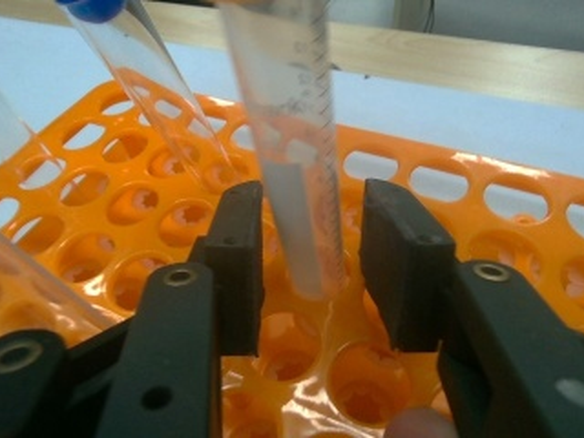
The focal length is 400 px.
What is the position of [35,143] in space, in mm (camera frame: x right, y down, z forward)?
(-95, -28, 144)

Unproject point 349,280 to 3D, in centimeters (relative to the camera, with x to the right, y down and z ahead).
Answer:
(1.5, 1.6, 10.5)

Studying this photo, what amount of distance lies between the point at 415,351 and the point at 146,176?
10.5 centimetres

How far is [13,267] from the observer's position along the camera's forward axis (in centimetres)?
5.5

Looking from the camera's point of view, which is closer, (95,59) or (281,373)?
(281,373)

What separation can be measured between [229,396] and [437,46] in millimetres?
302

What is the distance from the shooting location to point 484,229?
114 mm

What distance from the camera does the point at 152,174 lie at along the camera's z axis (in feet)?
0.466

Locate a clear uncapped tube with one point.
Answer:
[294,174]

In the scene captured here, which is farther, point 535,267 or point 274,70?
point 535,267

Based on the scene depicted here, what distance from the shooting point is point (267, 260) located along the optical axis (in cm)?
10.5

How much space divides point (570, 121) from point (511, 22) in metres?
1.663

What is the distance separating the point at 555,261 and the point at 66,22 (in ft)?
1.486

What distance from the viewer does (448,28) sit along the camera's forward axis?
4.691 ft

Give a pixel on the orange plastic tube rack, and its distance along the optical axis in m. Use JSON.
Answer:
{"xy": [539, 243], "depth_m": 0.110}

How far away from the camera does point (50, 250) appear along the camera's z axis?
0.401 feet

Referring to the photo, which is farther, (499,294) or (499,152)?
(499,152)

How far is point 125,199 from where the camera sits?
13.5 cm

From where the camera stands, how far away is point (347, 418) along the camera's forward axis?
8.6 centimetres
